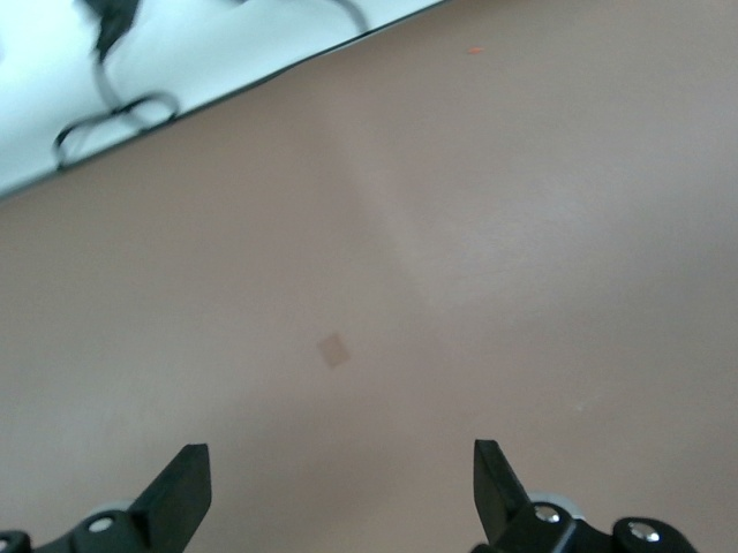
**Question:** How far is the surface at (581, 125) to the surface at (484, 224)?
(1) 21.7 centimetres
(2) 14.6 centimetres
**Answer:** (2) 14.6 centimetres

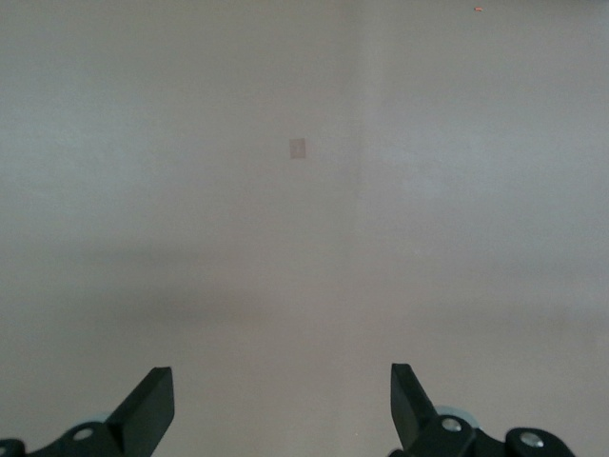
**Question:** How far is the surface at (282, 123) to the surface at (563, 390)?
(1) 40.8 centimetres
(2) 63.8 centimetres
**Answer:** (2) 63.8 centimetres

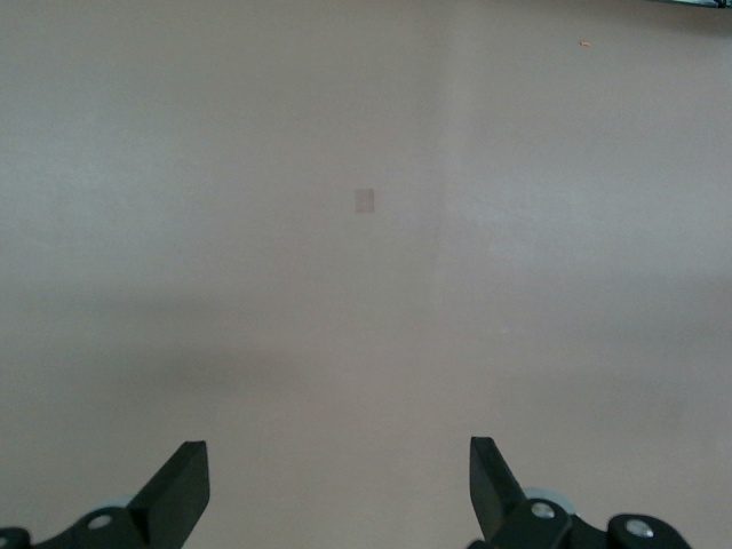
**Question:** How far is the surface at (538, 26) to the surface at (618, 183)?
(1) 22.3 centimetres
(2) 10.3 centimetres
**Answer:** (1) 22.3 centimetres

